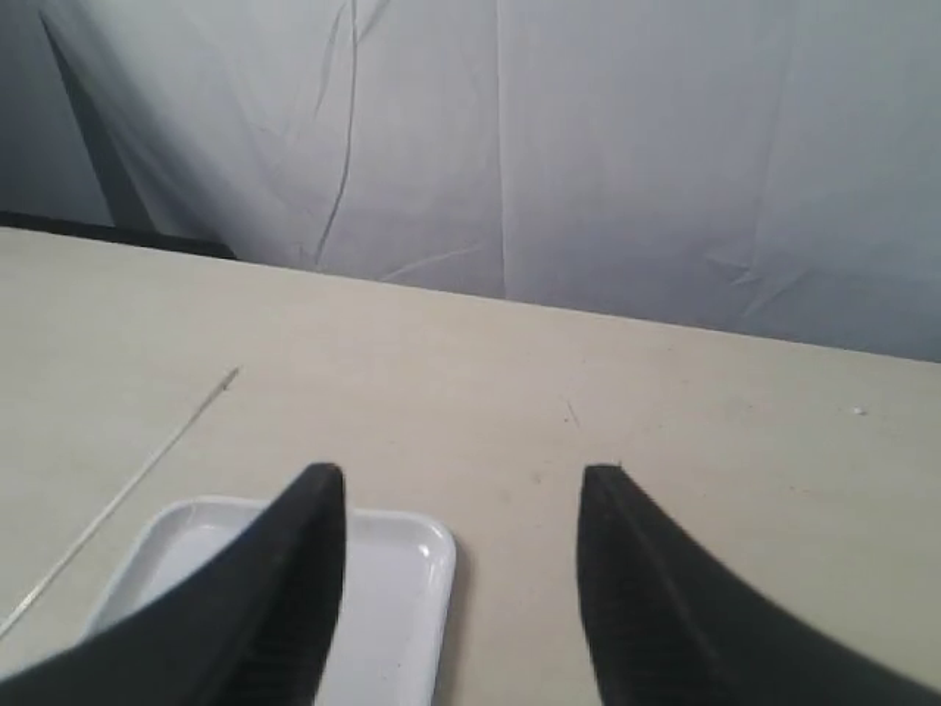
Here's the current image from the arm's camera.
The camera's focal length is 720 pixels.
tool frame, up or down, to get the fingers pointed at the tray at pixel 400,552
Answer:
Down
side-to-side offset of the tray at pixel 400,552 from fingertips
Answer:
Left: 37 millimeters
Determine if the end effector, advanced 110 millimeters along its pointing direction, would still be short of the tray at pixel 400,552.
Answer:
Yes
